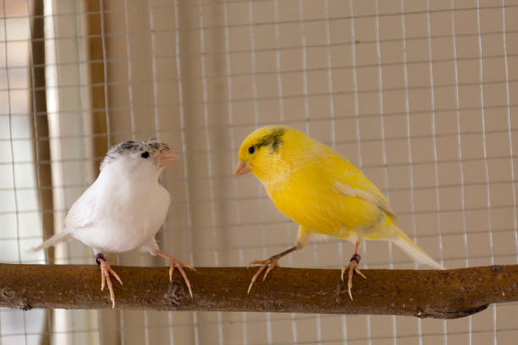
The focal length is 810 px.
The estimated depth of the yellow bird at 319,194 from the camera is 37.2 cm.
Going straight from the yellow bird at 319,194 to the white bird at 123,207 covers 8.9 cm.
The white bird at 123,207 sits 36.1 cm from the camera.
